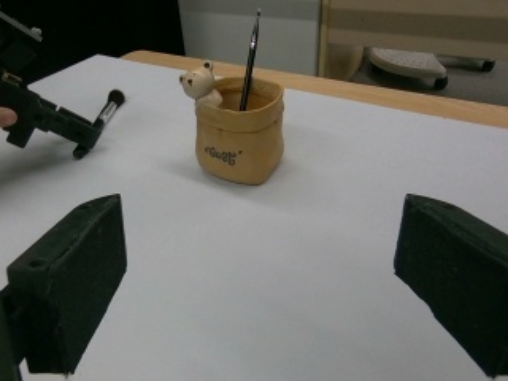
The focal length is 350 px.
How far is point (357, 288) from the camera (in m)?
0.23
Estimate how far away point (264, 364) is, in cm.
19.7
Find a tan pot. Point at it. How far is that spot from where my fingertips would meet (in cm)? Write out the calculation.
Where the fingertips would meet: pixel (256, 210), depth ≈ 11.2 cm
Tan pot: pixel (240, 138), depth ≈ 28.7 cm
Forward = object depth − fingertip depth = 28.7 − 11.2 = 17.5 cm
Right of the fingertips ≈ 0.1 cm
Down from the fingertips ≈ -4.9 cm
Total distance = √(forward² + right² + down²) = √(17.5² + 0.1² + (-4.9)²) = 18.2 cm
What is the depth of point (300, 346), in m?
0.20
